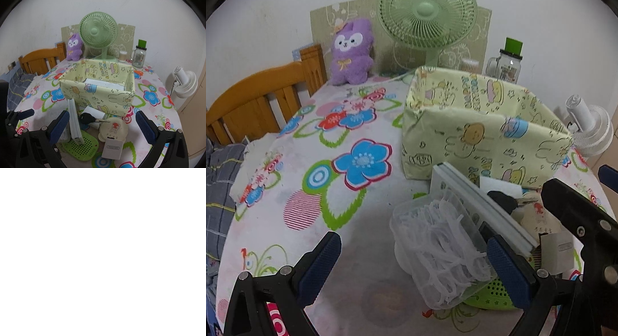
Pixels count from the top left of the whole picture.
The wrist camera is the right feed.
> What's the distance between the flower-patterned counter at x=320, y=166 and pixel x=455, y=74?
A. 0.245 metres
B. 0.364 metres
A
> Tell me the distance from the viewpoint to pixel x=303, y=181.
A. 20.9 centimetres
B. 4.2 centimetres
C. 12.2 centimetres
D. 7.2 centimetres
A
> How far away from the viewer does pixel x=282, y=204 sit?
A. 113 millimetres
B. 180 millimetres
B
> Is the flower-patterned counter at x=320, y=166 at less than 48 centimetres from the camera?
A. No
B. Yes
B
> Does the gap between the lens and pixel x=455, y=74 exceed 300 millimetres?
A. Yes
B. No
B
